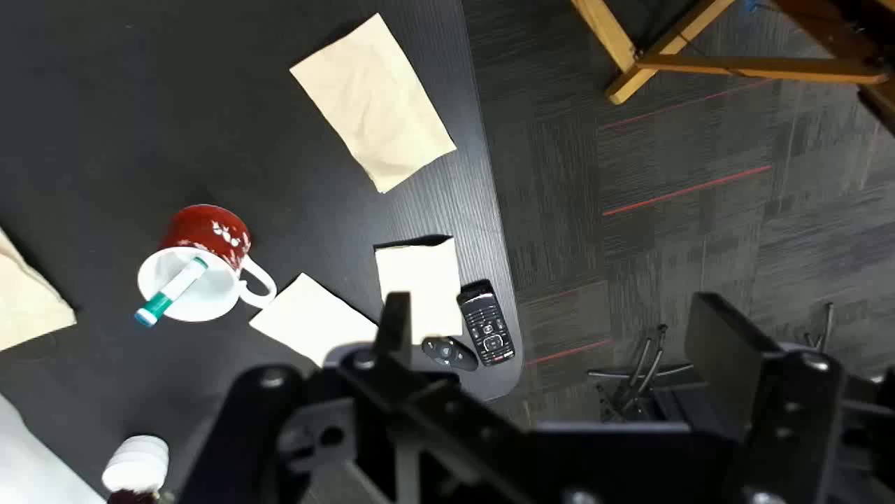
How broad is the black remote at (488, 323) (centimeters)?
Close to 5.8 cm.

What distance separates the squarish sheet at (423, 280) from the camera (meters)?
I'd say 0.698 m.

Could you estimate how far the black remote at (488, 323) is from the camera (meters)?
Its depth is about 0.741 m.

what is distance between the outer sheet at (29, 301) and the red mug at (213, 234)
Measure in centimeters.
26.4 cm or so.

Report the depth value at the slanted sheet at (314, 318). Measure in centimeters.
Roughly 69.8 cm.

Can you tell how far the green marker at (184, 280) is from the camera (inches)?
21.4 in.

